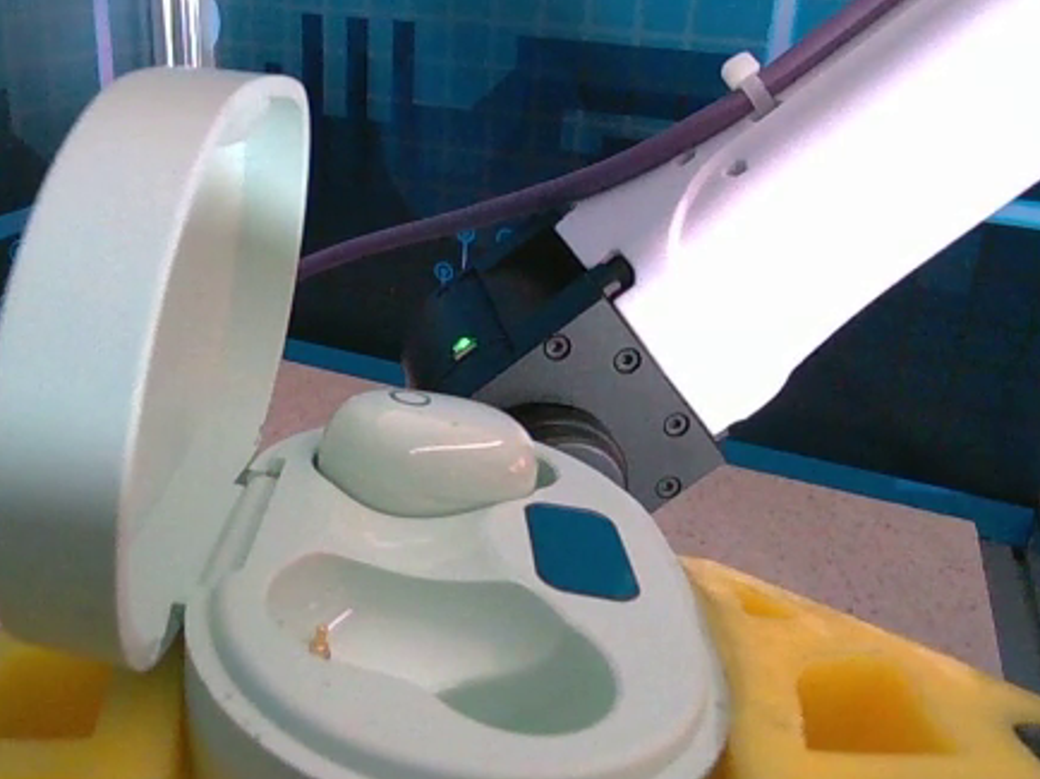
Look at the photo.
Operator: If the photo were rotated 180 degrees, which side of the lid at [142, 324] would the seated earbud at [408, 451] be on, right or left?
Robot: Left
Operator: With the camera turning rightward, would whatever is at the centre of the current view leave the shot earlier or later than the lid at [142, 324]?
Robot: Later
Operator: If detections are sorted by top-left-origin y in ascending order, which comes first, the seated earbud at [408, 451] or the lid at [142, 324]?
Robot: The lid
Operator: Would a depth camera at this viewpoint give the lid at [142, 324] a lesser depth reading than the seated earbud at [408, 451]?
Robot: Yes
